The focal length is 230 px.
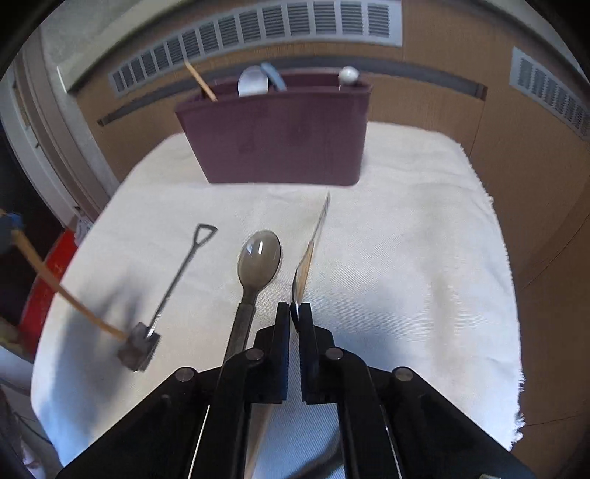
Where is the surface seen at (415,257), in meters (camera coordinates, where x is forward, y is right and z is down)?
(0.162, 0.097, 0.006)

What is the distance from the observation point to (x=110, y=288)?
18.3 centimetres

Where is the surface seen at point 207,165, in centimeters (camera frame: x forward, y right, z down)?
(23.4, -9.9, -9.7)

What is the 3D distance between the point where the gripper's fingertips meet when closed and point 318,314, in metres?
0.03

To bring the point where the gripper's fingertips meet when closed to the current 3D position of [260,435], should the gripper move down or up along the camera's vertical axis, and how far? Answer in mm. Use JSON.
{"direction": "down", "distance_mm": 79}

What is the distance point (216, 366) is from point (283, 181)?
188 millimetres

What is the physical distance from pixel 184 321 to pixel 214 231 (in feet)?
0.29

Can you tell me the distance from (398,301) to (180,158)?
360mm

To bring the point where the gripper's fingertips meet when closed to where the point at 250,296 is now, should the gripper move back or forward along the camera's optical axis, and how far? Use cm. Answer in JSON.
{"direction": "forward", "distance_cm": 3.3}

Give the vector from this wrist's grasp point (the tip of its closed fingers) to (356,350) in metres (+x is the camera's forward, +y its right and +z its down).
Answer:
(0.003, 0.039, 0.028)

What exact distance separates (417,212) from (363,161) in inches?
3.81

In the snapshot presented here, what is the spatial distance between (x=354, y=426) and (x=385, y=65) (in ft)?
1.30

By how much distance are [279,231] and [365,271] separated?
81 millimetres

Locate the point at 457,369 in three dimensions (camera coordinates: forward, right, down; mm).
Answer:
(105, 107, 78)

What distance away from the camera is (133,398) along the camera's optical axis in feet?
0.39

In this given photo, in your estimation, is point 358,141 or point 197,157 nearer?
point 358,141

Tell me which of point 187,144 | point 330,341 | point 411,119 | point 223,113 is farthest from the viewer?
point 187,144

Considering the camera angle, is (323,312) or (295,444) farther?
(323,312)

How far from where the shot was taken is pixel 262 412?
11.5 cm

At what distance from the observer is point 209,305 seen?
16.3cm

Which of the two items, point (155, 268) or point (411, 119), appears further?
point (411, 119)

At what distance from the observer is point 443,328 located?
0.407 feet

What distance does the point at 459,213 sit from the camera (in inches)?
6.88

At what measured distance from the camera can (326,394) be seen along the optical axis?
0.225 feet

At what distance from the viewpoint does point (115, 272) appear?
195 mm

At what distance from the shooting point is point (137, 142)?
0.44 m

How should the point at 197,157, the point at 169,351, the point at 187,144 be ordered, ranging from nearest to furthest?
the point at 169,351
the point at 197,157
the point at 187,144
